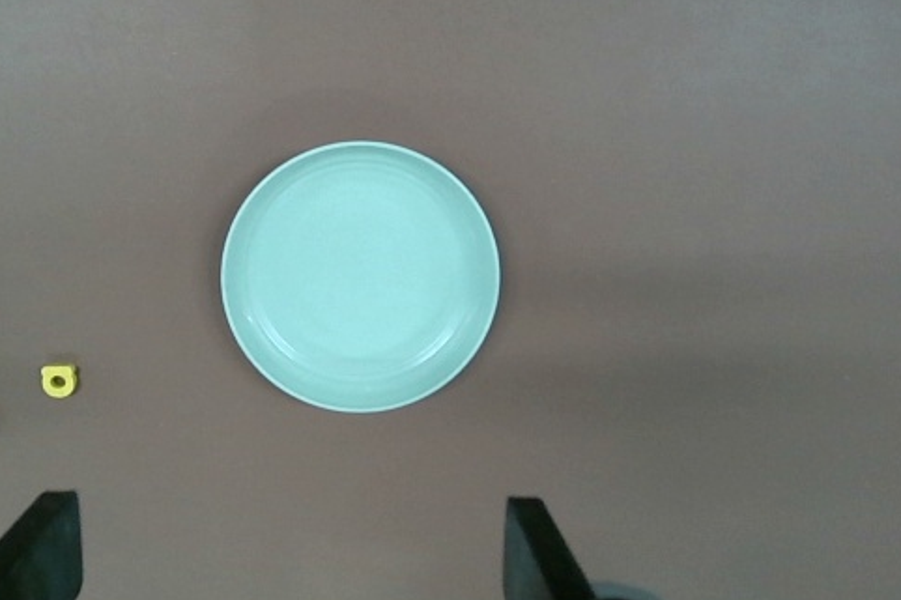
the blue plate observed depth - 53 cm
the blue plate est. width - 20 cm
